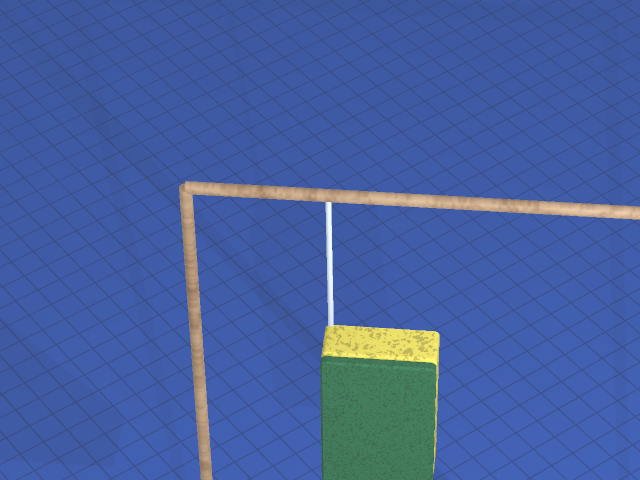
Estimate depth: the sponge near (378, 403).
1.27 meters, roughly.
Estimate depth: the spot at pixel (603, 303).
1.67 meters, roughly.
Estimate depth: the spot at pixel (382, 353).
1.25 meters, roughly.
Estimate depth: the spot at pixel (404, 320).
1.66 meters, roughly.
Estimate depth: the spot at pixel (462, 302).
1.67 meters, roughly.
Estimate depth: the spot at pixel (390, 429).
1.28 meters, roughly.
